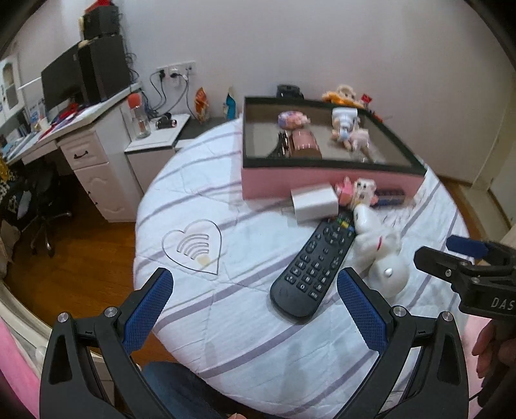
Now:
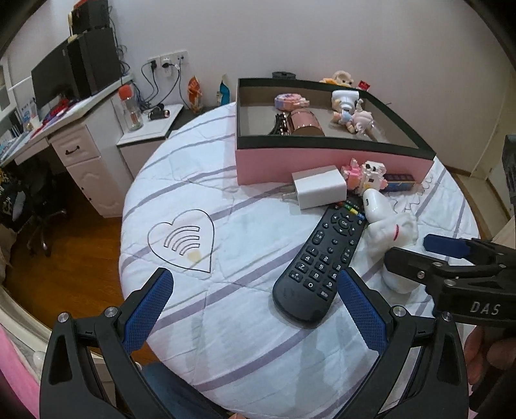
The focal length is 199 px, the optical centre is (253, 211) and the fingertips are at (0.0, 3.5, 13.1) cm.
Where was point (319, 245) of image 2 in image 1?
[311, 254]
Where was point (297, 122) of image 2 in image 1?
[297, 143]
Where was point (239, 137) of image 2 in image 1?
[245, 158]
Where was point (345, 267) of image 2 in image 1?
[335, 271]
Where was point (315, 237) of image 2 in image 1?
[308, 246]
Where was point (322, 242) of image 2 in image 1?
[314, 251]
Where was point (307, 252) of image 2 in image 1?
[300, 259]
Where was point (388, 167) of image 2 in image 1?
[379, 184]
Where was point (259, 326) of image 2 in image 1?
[258, 321]
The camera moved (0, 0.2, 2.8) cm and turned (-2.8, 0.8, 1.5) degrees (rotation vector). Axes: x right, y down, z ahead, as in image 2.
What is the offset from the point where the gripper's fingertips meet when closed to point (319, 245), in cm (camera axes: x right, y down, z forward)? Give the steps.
Same point in image 1: (311, 254)
Lens distortion: too large to triangulate
Depth by eye ≈ 15.7 cm
Right of the camera ≈ 5.5 cm
Down from the camera ≈ 2.8 cm
Offset = (right, down, depth) - fingertips = (5.5, 2.8, 15.7) - (0.0, 3.5, 13.1) = (5.5, -0.7, 2.6) cm
Is that point where the fingertips would close? no
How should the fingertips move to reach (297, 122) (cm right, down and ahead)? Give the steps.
Same point in image 1: (297, 143)
Lens distortion: small
Corrected for the turn = (297, 143) rotated by (2.8, -0.8, -1.5) degrees = (293, 131)
Shift in y = 131 - 122 = 9 px, too small to triangulate
Depth by eye ≈ 22.0 cm
Right of the camera ≈ 5.4 cm
Down from the camera ≈ -10.8 cm
Offset = (right, down, depth) - fingertips = (5.4, -10.8, 22.0) - (0.0, 3.5, 13.1) = (5.4, -14.3, 8.9) cm
Is that point where the fingertips would close? no
